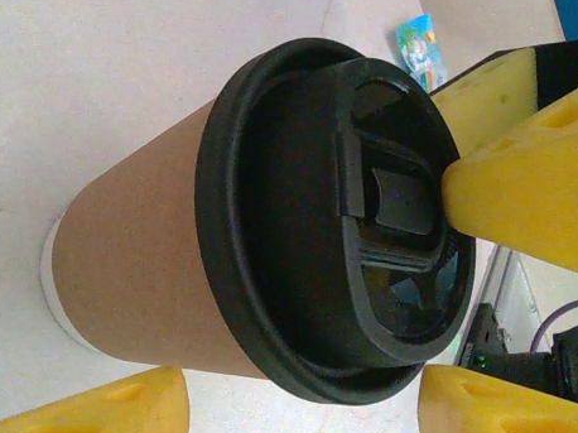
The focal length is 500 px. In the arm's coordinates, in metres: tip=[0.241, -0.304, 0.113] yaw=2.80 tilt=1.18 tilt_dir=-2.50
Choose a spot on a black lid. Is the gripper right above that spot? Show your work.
Black lid: pixel (337, 264)
Spot straight below the gripper: (303, 391)
Offset right in the image ≈ -0.015 m (measured in the arm's xy plane; from this camera angle, the point appears right of the landing spot)
Offset up in the image ≈ 0.018 m
Image right, in the arm's axes = (cos(yaw), sin(yaw)) = (cos(2.80), sin(2.80)) = (-0.942, 0.335)
Image up, in the arm's axes = (-sin(yaw), cos(yaw)) = (-0.335, -0.942)
Move = offset right × image right + offset up × image up = -0.015 × (-0.942, 0.335) + 0.018 × (-0.335, -0.942) = (0.008, -0.022) m
New position = tip + move = (0.241, -0.304) + (0.008, -0.022) = (0.249, -0.326) m
Distance to move = √(0.008² + (-0.022)²) = 0.023 m
Lined up (within 0.02 m)? 0.023 ≥ 0.02, so no
